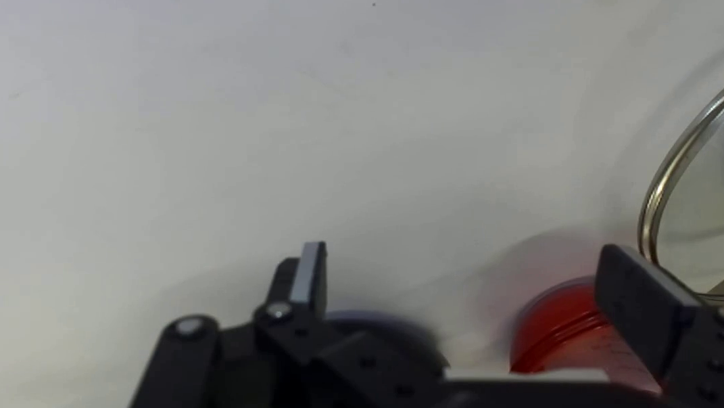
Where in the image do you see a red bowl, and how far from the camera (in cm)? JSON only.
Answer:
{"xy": [555, 328], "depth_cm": 41.3}

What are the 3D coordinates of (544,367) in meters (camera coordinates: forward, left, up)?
(0.405, -0.150, -0.134)

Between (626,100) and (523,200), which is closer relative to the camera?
(626,100)

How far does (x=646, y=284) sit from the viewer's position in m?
0.135

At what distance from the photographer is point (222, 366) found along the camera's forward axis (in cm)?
10.1

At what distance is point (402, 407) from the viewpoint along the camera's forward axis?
81 mm

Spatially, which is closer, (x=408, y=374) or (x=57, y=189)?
(x=408, y=374)

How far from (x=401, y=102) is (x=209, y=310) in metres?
0.229

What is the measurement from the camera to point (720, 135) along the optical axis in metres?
0.365

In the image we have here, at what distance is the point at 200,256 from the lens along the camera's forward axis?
1.209 feet

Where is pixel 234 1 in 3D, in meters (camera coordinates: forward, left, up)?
(0.267, 0.068, 0.109)

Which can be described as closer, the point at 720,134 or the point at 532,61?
the point at 532,61

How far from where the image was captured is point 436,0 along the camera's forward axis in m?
0.282

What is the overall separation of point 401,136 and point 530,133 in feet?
0.304

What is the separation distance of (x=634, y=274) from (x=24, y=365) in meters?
0.453

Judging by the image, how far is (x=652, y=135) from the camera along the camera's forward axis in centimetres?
36.4

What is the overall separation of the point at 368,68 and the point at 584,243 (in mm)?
252

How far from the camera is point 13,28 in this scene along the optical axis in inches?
10.18
